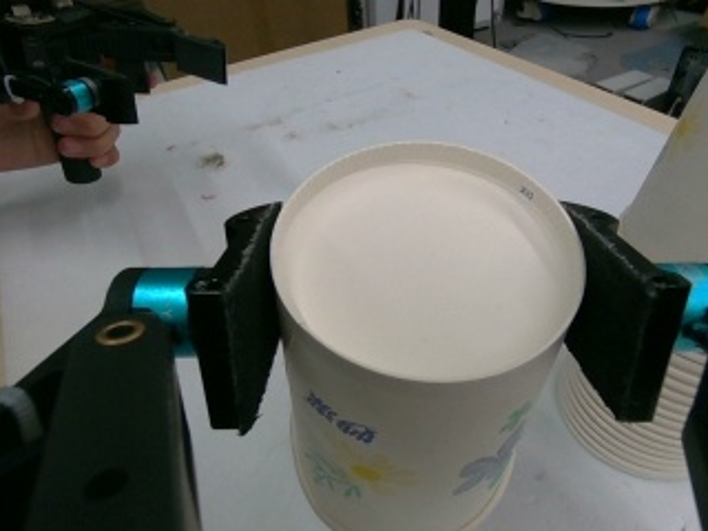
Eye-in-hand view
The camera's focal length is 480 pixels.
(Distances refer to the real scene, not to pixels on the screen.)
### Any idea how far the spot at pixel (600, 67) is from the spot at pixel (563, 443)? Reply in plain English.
Straight line: 2492 mm.

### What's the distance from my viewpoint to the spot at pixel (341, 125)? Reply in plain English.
Around 455 mm.

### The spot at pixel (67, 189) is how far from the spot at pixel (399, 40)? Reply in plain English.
approx 427 mm

